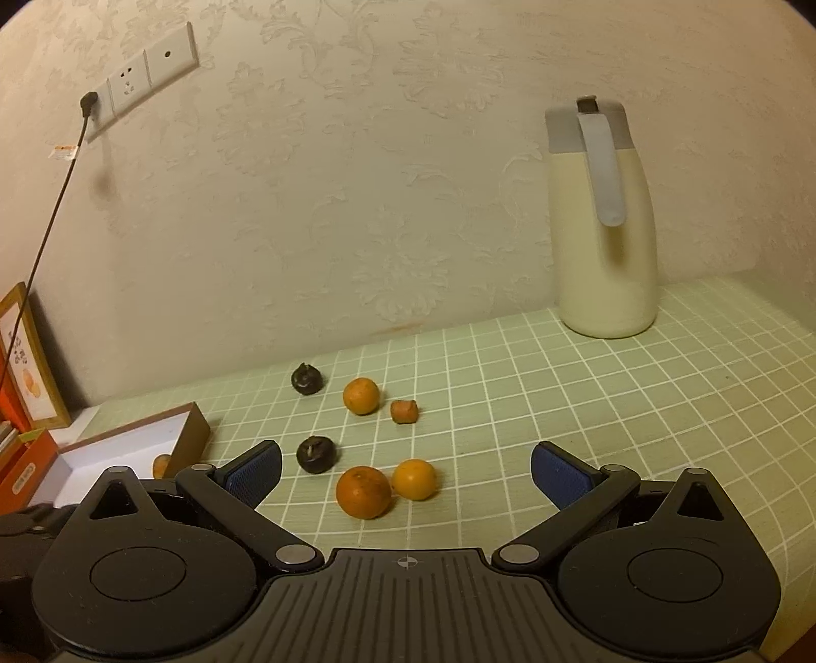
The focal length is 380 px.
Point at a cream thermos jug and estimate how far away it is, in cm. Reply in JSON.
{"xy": [602, 220], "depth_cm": 30.3}
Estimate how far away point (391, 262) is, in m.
0.518
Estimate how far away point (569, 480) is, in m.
0.102
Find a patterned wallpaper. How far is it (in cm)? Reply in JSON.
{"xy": [344, 178], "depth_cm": 46.2}
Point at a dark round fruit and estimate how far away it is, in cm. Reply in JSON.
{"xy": [315, 454], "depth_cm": 33.5}
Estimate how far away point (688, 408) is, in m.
0.278
